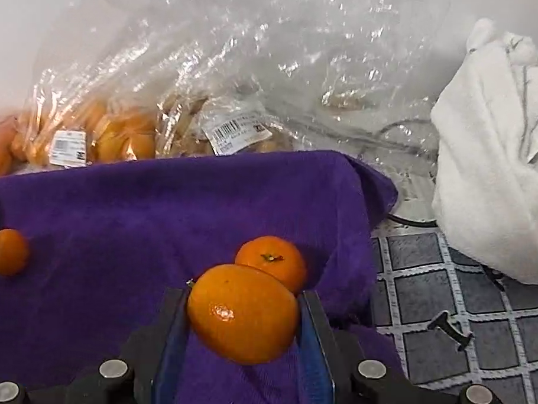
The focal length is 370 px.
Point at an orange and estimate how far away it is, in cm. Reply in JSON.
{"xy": [239, 308], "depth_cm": 10.3}
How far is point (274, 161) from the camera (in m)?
0.27
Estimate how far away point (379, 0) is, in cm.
27.1
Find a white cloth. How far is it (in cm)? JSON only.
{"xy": [512, 207], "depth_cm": 17.3}
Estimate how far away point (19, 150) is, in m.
0.38
